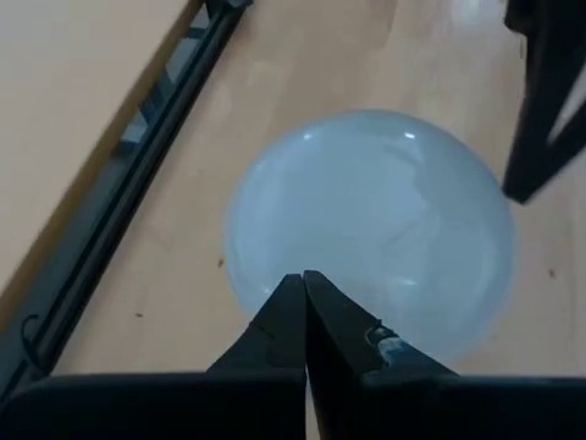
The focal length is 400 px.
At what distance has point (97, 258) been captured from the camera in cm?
30.9

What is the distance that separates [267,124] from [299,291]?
12.42 inches

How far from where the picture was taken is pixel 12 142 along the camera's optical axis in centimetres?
39.4

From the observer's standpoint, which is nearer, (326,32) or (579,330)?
(579,330)

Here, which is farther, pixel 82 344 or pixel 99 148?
pixel 99 148

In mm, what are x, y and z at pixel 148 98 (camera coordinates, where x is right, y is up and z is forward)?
(-160, 134, 426)

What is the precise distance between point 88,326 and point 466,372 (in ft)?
0.91

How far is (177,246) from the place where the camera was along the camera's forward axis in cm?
32.7

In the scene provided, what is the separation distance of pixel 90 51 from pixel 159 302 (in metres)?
0.34

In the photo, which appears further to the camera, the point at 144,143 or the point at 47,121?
the point at 47,121

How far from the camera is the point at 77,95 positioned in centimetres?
42.1

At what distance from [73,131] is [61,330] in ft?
0.70

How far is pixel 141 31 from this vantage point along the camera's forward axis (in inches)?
18.45

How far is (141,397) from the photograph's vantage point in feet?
0.11

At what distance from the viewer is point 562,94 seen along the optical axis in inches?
5.00

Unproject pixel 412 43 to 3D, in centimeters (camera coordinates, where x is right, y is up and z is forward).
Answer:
(12.6, 18.8, 42.9)

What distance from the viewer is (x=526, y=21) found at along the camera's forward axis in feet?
0.44

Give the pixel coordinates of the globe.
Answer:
[375, 208]
